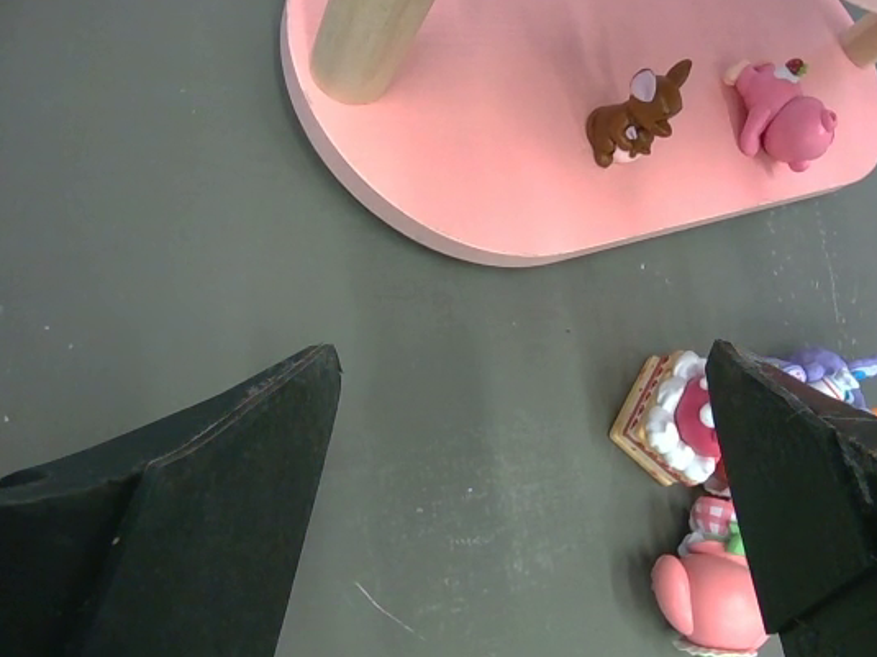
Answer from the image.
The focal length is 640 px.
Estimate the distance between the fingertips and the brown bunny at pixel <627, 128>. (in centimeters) Around 15.6 centimeters to the brown bunny at pixel <627, 128>.
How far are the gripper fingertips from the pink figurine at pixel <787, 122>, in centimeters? It's 24.7 centimeters.
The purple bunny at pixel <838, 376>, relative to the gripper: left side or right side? The purple bunny at pixel <838, 376>? right.
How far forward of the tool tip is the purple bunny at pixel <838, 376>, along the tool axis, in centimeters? About 8.0 centimeters, forward only.
